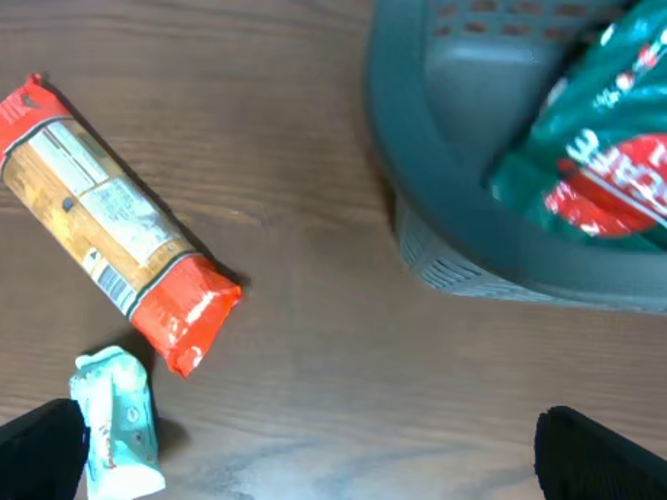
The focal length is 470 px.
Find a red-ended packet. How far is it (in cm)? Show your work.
Position in the image: (157, 277)
Edges: (69, 253), (139, 189)
Apparent size = √((139 - 69)² + (253 - 189)²) = 95 px
Real size ≈ 7.9 cm
Depth = focal length · real size / apparent size = 470 · 7.9 / 95 = 39.1 cm
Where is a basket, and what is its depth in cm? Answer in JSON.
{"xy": [467, 55], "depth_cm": 42.4}
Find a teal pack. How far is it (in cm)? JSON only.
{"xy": [109, 384], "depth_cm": 35.6}
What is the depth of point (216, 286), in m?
0.376
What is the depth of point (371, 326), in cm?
40.3
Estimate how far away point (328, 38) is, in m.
0.465
